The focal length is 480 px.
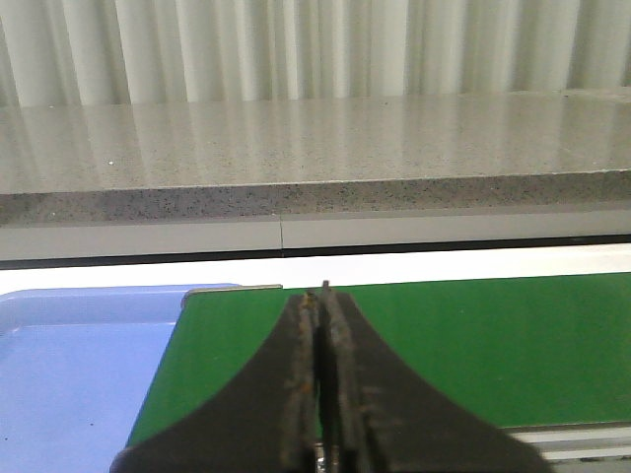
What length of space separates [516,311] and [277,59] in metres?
0.847

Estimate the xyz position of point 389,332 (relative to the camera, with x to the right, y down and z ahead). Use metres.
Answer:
(0.050, 0.081, 0.332)

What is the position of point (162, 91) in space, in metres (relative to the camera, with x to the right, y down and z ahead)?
(-0.337, -0.270, 1.063)

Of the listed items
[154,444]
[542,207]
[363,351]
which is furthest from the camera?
[542,207]

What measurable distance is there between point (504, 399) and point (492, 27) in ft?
3.142

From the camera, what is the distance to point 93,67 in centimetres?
102.6

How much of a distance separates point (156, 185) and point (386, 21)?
0.679m

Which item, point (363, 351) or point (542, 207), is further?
point (542, 207)

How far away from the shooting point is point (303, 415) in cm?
7.0

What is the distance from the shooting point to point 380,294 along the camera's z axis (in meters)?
0.375

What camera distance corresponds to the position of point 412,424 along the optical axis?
2.60 inches

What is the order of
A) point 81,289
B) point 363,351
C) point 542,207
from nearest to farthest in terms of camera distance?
1. point 363,351
2. point 81,289
3. point 542,207

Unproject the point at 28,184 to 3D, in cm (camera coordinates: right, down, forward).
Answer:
(-33.6, -3.5, 56.8)

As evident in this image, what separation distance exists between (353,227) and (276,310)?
24.0 cm

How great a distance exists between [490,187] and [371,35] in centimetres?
60.2

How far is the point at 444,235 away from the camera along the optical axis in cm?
58.8

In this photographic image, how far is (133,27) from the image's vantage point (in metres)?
0.990

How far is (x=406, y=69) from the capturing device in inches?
41.72

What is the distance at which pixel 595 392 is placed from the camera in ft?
0.898

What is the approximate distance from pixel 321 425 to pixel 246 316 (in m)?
0.257

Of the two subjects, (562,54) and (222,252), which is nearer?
(222,252)

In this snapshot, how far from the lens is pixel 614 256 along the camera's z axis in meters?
0.558

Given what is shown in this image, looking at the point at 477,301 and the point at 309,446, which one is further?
the point at 477,301
